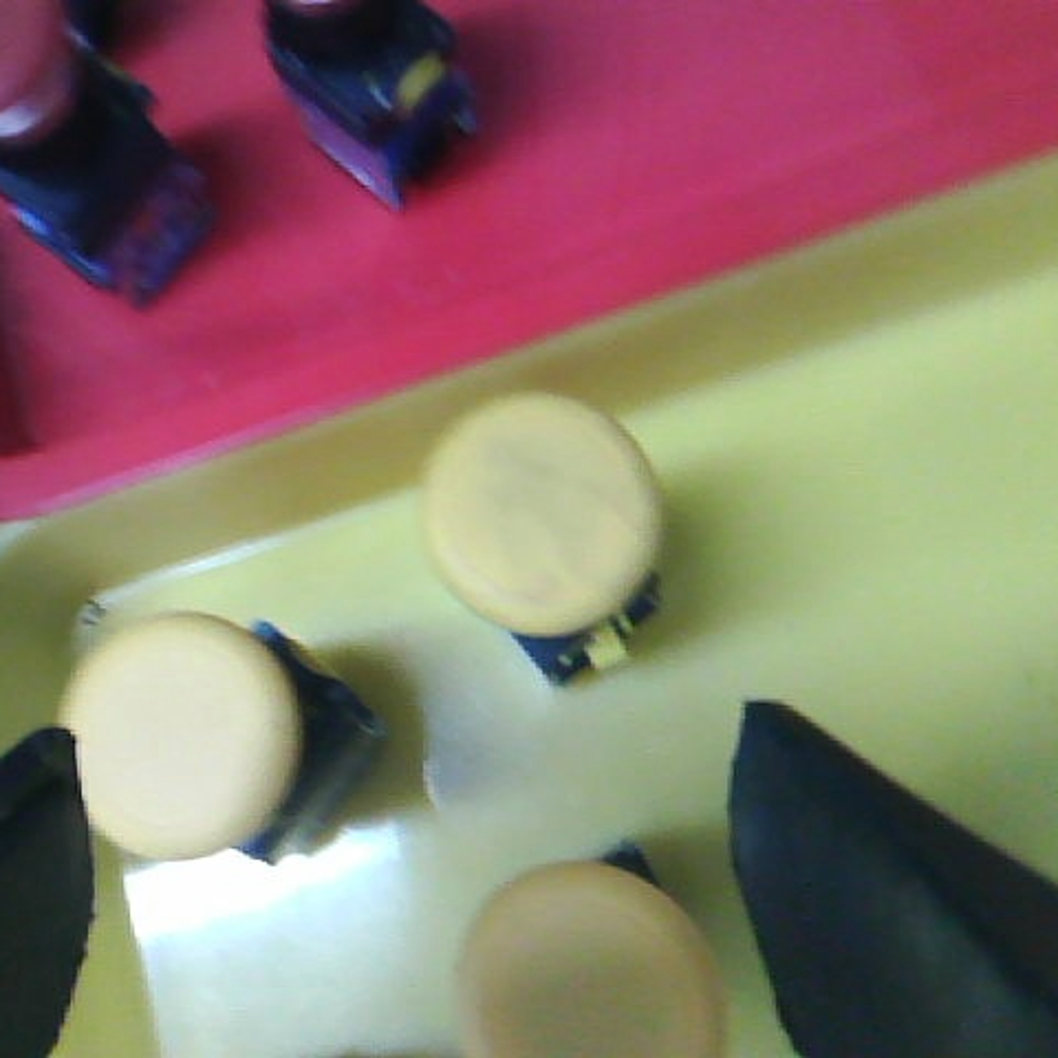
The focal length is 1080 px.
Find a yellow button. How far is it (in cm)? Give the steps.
Pixel: (177, 706)
Endpoints: (153, 618), (218, 849)
Span in pixels = sqrt((218 - 153)^2 + (849 - 618)^2) = 240 px
Real span ≈ 3.7 cm
Depth = focal length * real span / span in pixels = 1080 * 3.7 / 240 = 16.6 cm
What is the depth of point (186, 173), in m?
0.257
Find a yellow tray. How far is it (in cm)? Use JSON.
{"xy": [869, 413], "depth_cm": 24.1}
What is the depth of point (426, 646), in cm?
24.4
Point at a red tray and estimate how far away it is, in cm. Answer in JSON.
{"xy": [666, 142], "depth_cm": 26.1}
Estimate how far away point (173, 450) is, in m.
0.232
